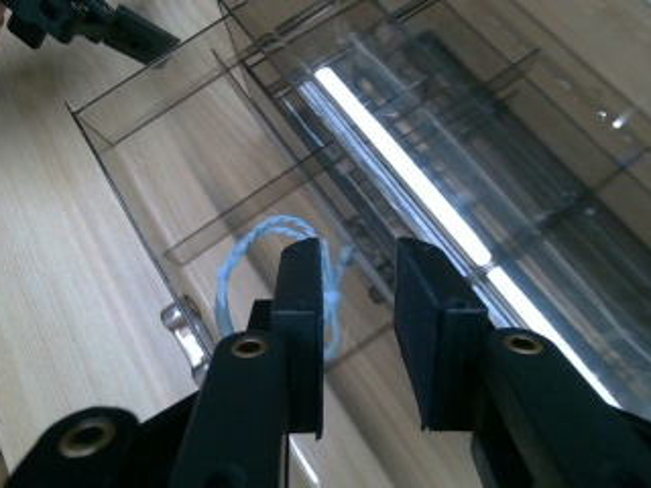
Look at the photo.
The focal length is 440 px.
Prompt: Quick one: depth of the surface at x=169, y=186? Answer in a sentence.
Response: I'd say 11.0 inches.

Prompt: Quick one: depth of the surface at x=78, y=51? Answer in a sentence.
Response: I'd say 12.5 inches.

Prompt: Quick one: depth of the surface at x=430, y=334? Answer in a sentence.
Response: I'd say 3.1 inches.

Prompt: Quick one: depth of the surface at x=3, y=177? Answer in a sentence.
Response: I'd say 11.3 inches.

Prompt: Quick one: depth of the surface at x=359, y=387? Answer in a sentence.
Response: I'd say 9.1 inches.

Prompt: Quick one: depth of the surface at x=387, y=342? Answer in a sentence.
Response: I'd say 9.4 inches.

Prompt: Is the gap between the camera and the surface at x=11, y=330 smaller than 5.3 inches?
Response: No.

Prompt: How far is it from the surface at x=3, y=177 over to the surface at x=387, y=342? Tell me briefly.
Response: Somewhere around 10.6 inches.

